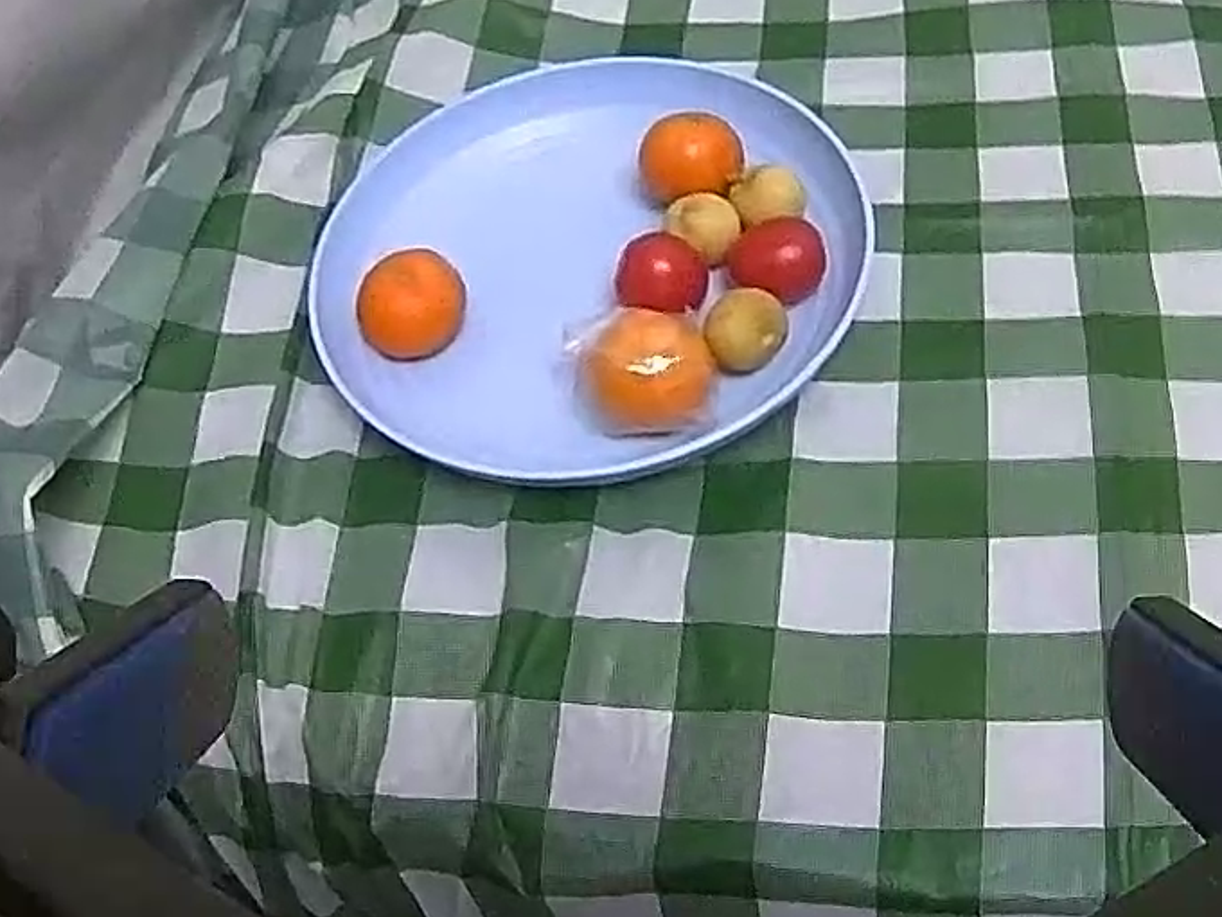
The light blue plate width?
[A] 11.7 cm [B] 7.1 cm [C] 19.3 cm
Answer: [C] 19.3 cm
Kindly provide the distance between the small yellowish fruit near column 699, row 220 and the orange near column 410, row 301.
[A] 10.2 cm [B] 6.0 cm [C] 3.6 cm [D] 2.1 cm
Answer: [A] 10.2 cm
